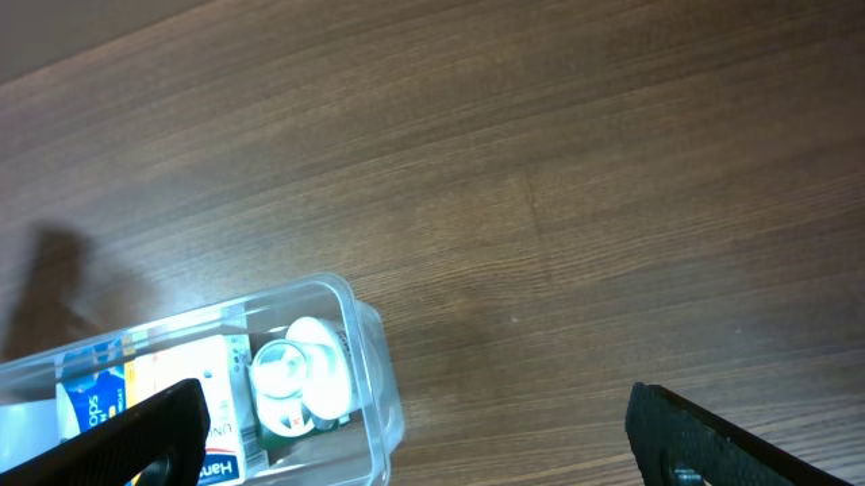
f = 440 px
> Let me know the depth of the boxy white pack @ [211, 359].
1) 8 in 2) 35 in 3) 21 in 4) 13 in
4
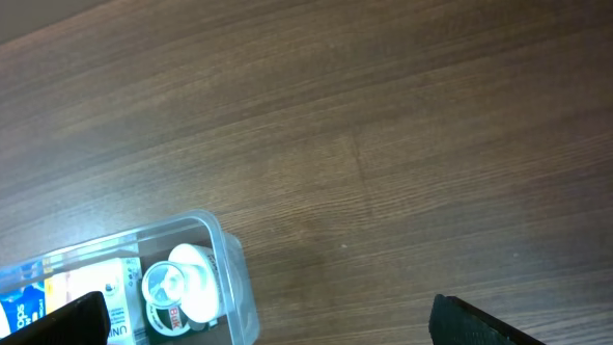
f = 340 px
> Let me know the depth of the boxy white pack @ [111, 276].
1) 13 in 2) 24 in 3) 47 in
1
